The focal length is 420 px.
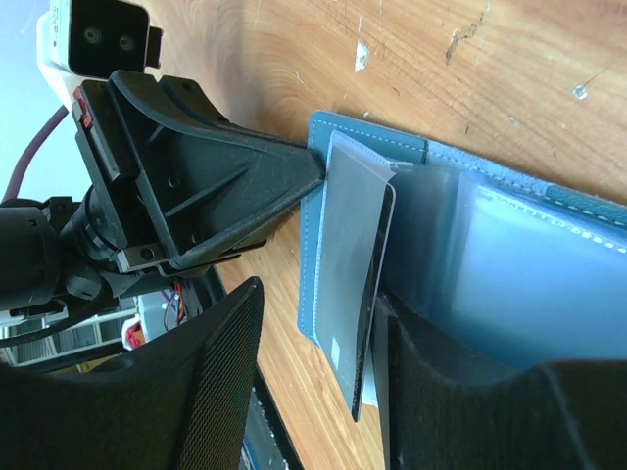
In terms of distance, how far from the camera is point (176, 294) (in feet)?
1.470

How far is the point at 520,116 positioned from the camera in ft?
0.324

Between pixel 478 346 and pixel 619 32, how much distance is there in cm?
7.9

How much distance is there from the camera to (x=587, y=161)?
87mm

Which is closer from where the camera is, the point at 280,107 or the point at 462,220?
the point at 462,220

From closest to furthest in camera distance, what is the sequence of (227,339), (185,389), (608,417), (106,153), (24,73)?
(608,417) → (185,389) → (227,339) → (106,153) → (24,73)

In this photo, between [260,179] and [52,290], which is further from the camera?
[52,290]

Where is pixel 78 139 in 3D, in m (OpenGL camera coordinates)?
(-0.114, 0.047, -0.210)

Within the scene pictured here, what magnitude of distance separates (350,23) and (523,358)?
0.405 ft

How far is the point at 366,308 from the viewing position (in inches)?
4.96

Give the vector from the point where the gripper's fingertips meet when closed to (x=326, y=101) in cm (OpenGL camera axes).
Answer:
(0.4, 7.3, -2.2)

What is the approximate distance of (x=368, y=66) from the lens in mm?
145

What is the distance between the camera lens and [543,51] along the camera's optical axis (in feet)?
0.299

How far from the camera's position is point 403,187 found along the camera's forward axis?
12.7cm

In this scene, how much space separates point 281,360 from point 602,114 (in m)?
0.220

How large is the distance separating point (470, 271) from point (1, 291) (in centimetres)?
23.3

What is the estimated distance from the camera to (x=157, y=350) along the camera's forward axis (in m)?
0.084

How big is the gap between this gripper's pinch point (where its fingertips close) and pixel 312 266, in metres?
0.030

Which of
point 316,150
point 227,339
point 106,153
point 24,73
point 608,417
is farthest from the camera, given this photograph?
point 24,73

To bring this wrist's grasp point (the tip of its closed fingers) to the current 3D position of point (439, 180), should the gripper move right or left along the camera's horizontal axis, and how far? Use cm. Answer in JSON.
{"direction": "right", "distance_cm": 3.4}

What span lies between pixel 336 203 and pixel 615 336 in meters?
0.093

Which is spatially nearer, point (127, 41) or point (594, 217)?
point (594, 217)

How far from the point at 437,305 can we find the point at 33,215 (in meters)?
0.222

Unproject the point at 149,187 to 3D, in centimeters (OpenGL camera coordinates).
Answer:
(-7.5, 2.2, -19.7)

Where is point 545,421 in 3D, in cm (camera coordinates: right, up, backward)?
(1.8, -1.5, -3.2)

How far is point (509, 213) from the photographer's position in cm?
9.8

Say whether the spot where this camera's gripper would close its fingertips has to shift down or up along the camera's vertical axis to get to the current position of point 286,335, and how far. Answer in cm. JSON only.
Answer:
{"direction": "down", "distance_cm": 3.9}
